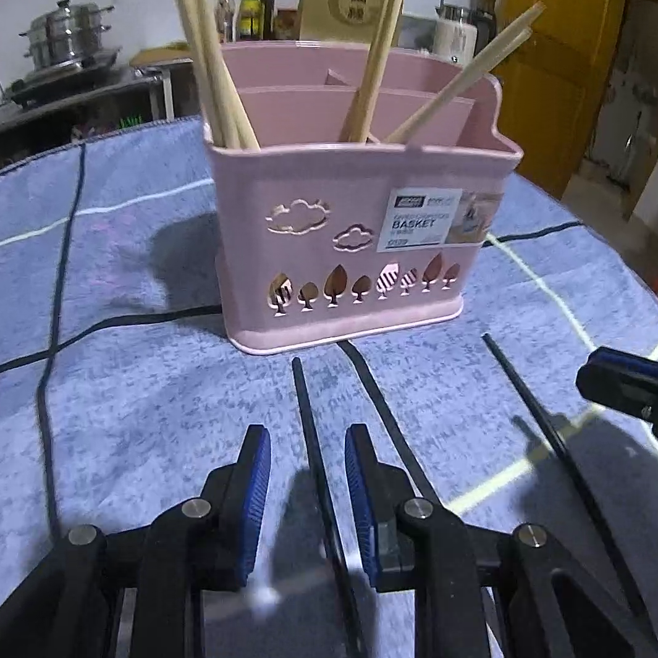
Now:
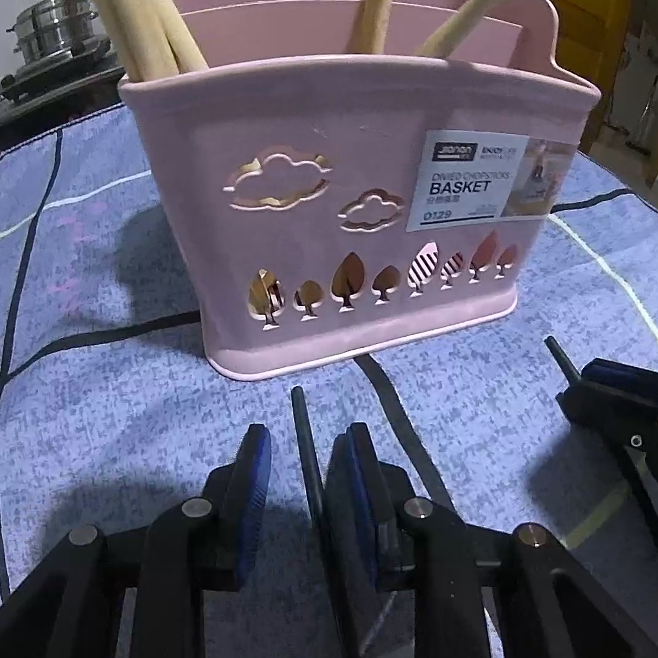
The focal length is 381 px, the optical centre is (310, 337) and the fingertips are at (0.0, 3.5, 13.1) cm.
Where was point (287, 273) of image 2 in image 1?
[296, 276]
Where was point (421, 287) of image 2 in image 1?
[386, 292]
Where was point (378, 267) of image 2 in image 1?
[356, 276]
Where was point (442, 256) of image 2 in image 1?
[401, 270]
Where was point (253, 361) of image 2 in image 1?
[264, 340]
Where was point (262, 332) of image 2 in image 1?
[274, 318]
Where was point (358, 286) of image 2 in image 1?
[342, 289]
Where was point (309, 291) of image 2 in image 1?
[309, 290]
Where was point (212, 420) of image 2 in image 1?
[234, 377]
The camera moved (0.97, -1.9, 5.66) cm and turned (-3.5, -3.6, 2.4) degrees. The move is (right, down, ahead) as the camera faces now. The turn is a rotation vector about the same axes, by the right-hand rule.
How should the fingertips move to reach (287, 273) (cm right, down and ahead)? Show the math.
Same point in image 1: (296, 276)
Lens distortion: small
With the camera's turn undone = (296, 276) rotated by (3.5, 3.6, -2.4) degrees = (317, 252)
Disparity in x = 317 − 287 = 30 px
Pixels from centre = 317 − 310 = 7 px
Depth = (focal length × move right − pixels from centre × move ahead) / disparity = (381 × 0.97 − 7 × 5.66) / 30 = (369.57 − 39.62) / 30 = 329.95 / 30 = 11.0 cm
Right of the camera = (x − centre x) × depth / focal length = (287 − 310) × 11.0 / 381 = -0.7 cm
Down from the camera = (y − centre y) × depth / focal length = (273 − 337) × 11.0 / 381 = -1.8 cm
Offset = (right, down, depth) − fingertips = (-0.7, -1.8, 11.0) − (0.0, 3.5, 13.1) = (-0.7, -5.3, -2.1) cm
Between the fingers? no
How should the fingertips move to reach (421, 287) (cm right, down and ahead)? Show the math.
Same point in image 1: (386, 292)
Lens distortion: small
With the camera's turn undone = (386, 292) rotated by (3.5, 3.6, -2.4) degrees = (410, 264)
Disparity in y = 264 − 287 = -23 px
Pixels from centre = 264 − 337 = -73 px
Depth = (focal length × move down − pixels from centre × move ahead) / disparity = (381 × (-1.9) − (-73) × 5.66) / (-23) = (-723.9 − (-413.18)) / (-23) = -310.72 / (-23) = 13.5 cm
Right of the camera ≈ 4.1 cm
Down from the camera ≈ -1.8 cm
Offset = (right, down, depth) − fingertips = (4.1, -1.8, 13.5) − (0.0, 3.5, 13.1) = (4.1, -5.3, 0.4) cm
Between the fingers? no
